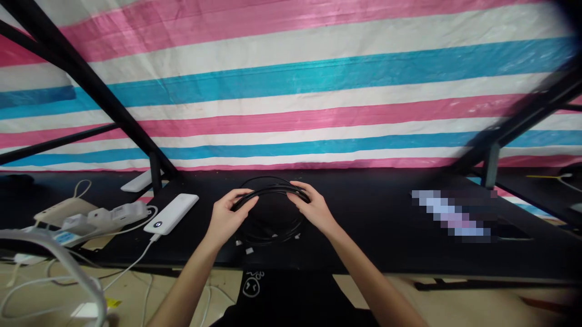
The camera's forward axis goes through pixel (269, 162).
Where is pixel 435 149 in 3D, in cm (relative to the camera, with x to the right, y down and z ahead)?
(59.4, -6.3, 51.0)

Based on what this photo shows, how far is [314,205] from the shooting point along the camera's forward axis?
0.27 metres

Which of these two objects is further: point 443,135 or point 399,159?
point 399,159

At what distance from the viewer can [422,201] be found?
0.43 m

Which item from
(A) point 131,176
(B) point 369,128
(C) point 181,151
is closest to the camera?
(B) point 369,128

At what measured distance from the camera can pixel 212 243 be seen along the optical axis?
215 millimetres

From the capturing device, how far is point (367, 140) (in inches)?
18.78

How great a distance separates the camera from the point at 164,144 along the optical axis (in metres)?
0.51

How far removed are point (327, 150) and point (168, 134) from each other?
554 millimetres

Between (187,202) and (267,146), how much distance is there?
1.126 ft

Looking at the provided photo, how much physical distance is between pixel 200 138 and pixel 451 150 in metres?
0.88

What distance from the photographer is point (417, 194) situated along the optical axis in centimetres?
43.2

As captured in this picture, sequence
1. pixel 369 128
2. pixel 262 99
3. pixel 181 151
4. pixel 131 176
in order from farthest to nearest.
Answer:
pixel 131 176, pixel 181 151, pixel 369 128, pixel 262 99

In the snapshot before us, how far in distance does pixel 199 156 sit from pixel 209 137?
0.12m

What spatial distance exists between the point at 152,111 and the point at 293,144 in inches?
17.62

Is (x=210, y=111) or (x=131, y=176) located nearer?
(x=210, y=111)

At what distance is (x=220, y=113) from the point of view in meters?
0.41

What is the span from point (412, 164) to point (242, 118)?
0.67 m

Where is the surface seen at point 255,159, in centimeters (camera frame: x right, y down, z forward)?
(-5.5, -1.7, 57.4)

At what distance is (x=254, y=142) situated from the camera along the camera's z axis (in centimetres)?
47.7

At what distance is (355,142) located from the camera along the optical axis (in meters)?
0.48

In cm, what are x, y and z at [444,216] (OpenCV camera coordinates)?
(49.3, 19.9, 40.2)
